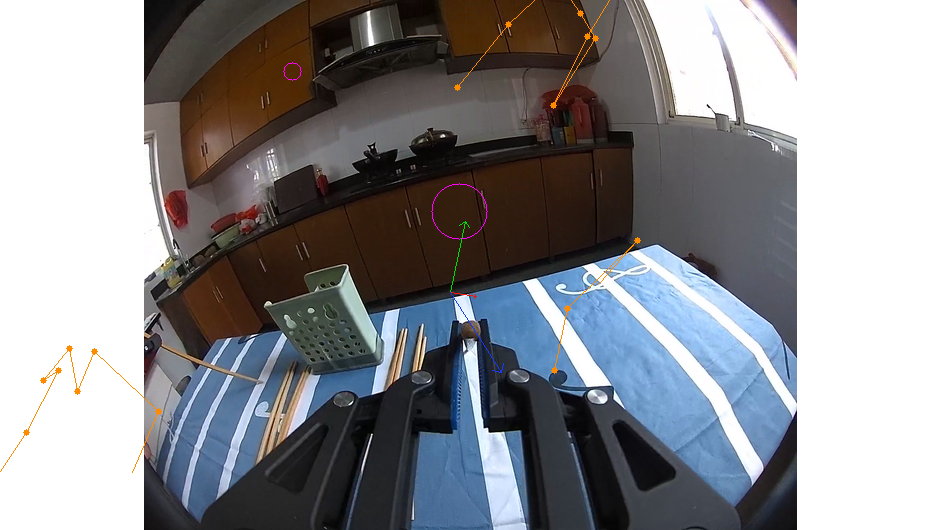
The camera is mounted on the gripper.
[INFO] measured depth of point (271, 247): 1.28 meters.
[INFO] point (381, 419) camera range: 0.05 meters.
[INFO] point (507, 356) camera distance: 0.09 meters.
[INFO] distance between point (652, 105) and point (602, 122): 0.47 meters.
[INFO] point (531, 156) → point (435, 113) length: 0.84 meters.
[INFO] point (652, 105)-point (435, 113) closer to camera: Point (652, 105).
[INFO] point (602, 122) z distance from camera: 1.45 meters.
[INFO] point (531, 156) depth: 1.32 meters.
